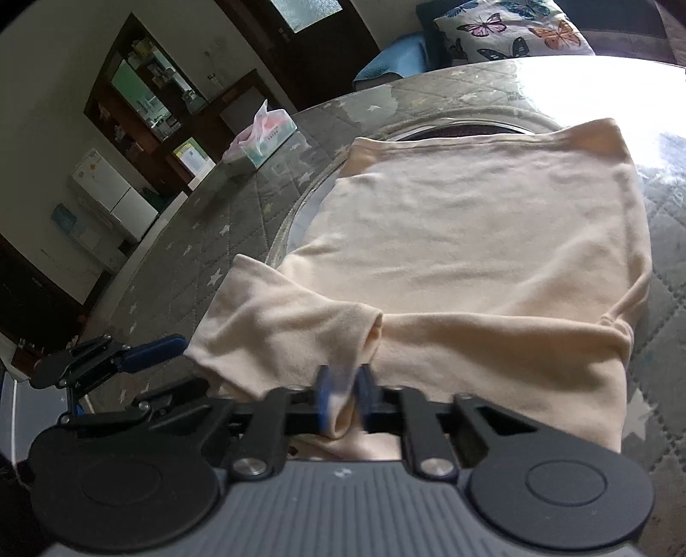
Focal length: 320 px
Input: Camera-to-pixel (444, 66) range? A rough figure will do. Answer in a sentence.
Output: That's 1180 mm.
Input: How far apart are pixel (437, 113) and pixel (411, 212) in real space, point to point? A rough figure will do. Tell me briefly.
Output: approx 183 mm
Input: How far does pixel (591, 332) lie from the point of view of this shot? A rough figure will do. Tell me briefly.
Output: About 112 mm.
